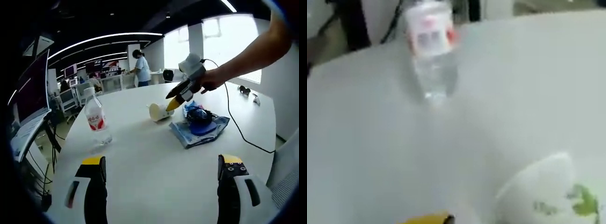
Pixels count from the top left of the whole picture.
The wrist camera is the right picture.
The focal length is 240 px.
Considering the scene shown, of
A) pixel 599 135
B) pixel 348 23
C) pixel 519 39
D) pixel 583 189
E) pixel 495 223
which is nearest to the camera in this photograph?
pixel 583 189

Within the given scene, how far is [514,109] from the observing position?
0.929 ft

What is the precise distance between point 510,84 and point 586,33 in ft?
0.810

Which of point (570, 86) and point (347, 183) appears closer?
point (347, 183)

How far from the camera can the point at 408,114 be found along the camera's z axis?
1.010ft

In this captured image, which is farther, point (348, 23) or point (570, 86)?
point (348, 23)

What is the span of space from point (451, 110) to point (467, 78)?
0.070 m

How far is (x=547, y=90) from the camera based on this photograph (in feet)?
0.987

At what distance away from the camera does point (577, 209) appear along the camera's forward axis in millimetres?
119

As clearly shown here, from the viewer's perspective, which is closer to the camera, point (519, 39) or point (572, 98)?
point (572, 98)

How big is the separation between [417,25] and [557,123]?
0.617 feet

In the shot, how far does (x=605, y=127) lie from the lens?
237mm

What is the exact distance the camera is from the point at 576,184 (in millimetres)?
130

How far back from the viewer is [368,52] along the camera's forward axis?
473 millimetres

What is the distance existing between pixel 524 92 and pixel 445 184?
6.25 inches

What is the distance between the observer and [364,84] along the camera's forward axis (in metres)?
0.383

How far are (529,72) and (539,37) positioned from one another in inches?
5.03

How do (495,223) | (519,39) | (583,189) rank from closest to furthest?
(583,189) → (495,223) → (519,39)

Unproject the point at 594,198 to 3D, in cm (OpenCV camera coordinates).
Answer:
(8.1, 5.4, 12.6)

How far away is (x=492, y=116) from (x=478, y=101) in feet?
0.111

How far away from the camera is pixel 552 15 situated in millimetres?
516

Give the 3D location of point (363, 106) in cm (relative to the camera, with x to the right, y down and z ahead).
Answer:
(-13.7, -0.8, 33.8)

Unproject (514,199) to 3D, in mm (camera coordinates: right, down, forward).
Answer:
(31, 51, 135)
